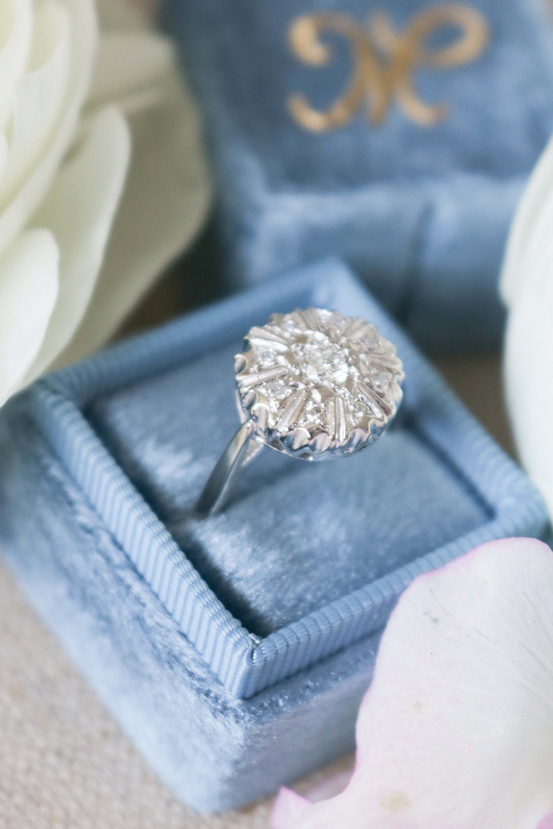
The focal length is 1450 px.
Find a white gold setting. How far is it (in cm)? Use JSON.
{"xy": [309, 392], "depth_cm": 10.8}
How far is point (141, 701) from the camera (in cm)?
11.4
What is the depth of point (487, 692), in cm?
9.9
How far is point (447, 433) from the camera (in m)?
0.124
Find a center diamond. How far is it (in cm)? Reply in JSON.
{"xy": [322, 361], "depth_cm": 11.0}
